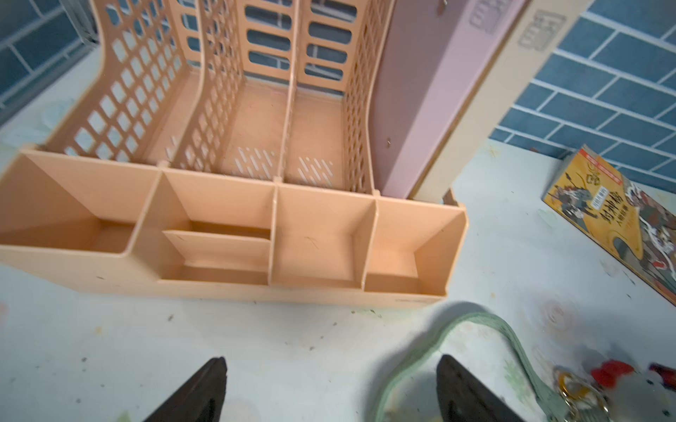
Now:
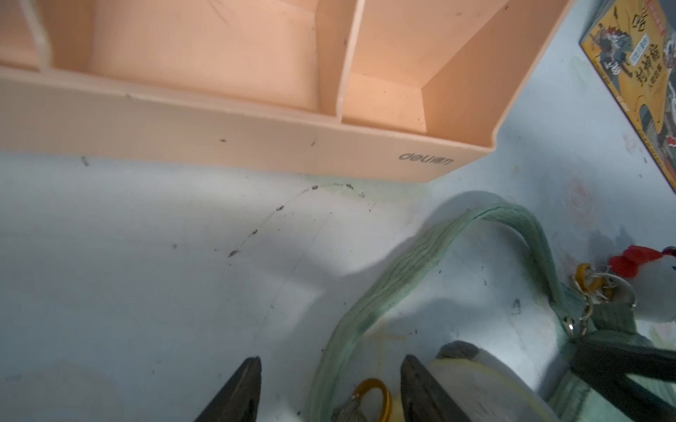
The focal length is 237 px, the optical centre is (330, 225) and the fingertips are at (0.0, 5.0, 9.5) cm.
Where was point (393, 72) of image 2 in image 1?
[395, 247]
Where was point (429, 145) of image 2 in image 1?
[407, 296]
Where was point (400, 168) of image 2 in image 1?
[398, 304]
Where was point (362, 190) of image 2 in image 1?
[380, 313]
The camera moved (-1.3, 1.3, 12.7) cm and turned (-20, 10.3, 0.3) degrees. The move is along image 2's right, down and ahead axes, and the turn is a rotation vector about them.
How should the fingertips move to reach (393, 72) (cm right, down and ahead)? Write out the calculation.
Match in image 1: (395, 247)
Lens distortion: small, but non-square pixels can throw off triangulation
Depth ≈ 14.4 cm
Right of the camera ≈ 3.8 cm
Down from the camera ≈ -8.8 cm
Offset = (right, down, depth) - fingertips = (3.8, -8.8, 14.4) - (0.0, 5.0, 9.5) = (3.8, -13.8, 4.9) cm
Between the fingers? no
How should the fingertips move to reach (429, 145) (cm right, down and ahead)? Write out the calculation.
Match in image 1: (407, 296)
Lens distortion: small
Corrected for the turn = (407, 296) rotated by (20, -10.3, -0.3) degrees = (360, 210)
Shift in x = 360 - 429 = -69 px
Pixels from centre = 360 - 330 = 30 px
Depth = (focal length · move right - pixels from centre · move ahead) / shift = (237 · (-1.3) - 30 · 12.7) / (-69) = (-308.1 - 381) / (-69) = -689.1 / (-69) = 10.0 cm
Right of the camera ≈ 4.2 cm
Down from the camera ≈ -3.2 cm
Offset = (right, down, depth) - fingertips = (4.2, -3.2, 10.0) - (0.0, 5.0, 9.5) = (4.2, -8.2, 0.5) cm
Between the fingers? no
